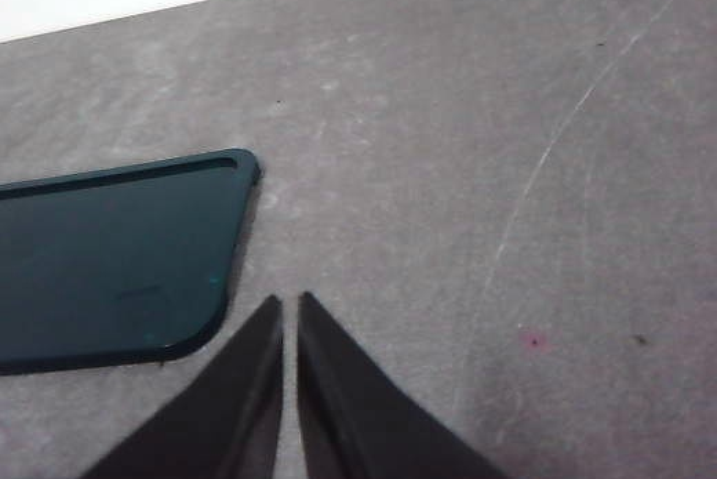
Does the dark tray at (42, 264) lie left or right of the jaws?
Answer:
left
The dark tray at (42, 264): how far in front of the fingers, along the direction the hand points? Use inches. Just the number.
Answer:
8.3
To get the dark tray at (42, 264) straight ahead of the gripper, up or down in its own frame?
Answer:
down
